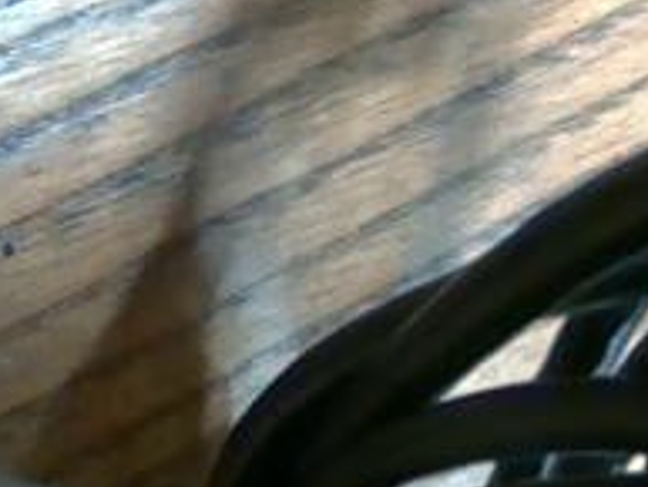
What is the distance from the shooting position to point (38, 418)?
0.089 m

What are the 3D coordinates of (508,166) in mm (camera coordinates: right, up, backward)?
(17, 7, -102)

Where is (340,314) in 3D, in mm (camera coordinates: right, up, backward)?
(1, -6, -100)

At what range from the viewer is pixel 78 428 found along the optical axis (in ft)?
0.300

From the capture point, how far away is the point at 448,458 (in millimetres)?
77

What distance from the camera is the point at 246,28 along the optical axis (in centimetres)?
8.2

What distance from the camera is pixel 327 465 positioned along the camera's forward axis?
0.082 m

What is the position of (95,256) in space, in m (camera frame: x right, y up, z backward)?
(-0.018, -0.001, -0.085)

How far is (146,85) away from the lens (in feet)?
0.262

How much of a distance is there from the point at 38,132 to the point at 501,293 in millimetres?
35

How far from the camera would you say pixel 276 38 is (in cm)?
8.3

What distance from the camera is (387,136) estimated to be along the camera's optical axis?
9.3 centimetres

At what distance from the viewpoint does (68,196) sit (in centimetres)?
8.1
